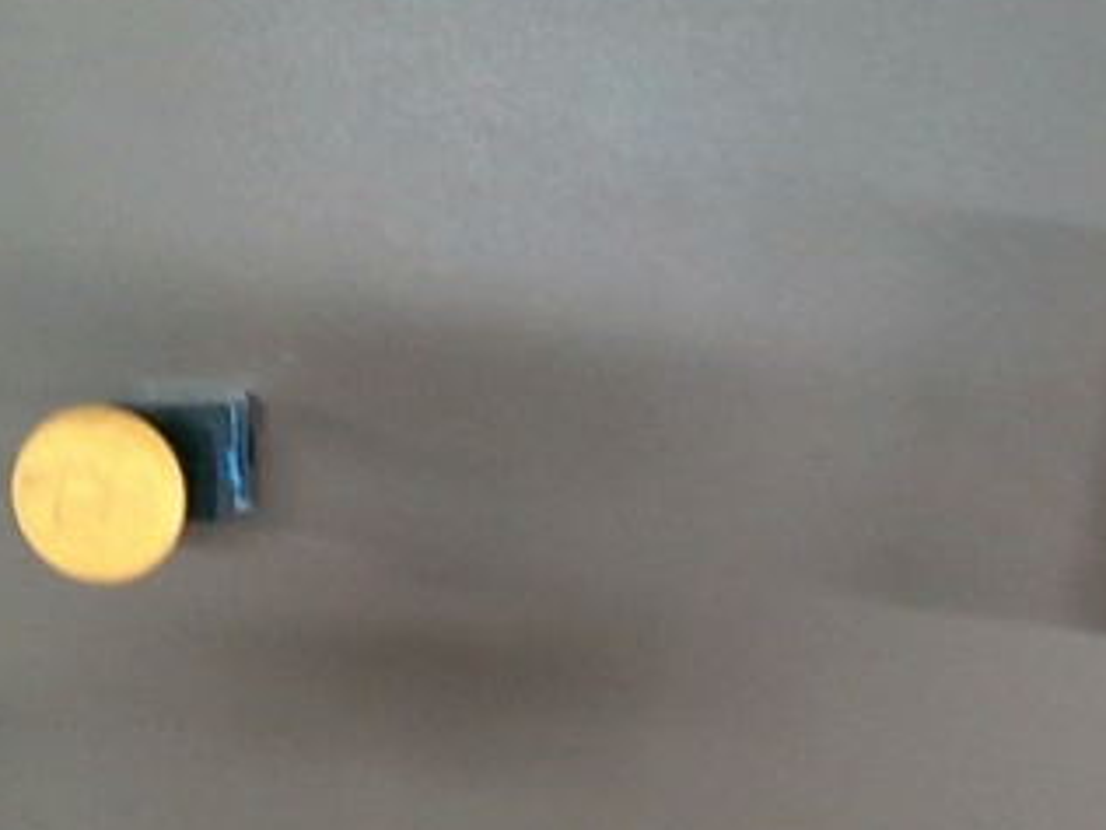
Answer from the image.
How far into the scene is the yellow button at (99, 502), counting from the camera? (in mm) It's 297 mm away.
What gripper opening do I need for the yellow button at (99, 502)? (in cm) About 4 cm across.
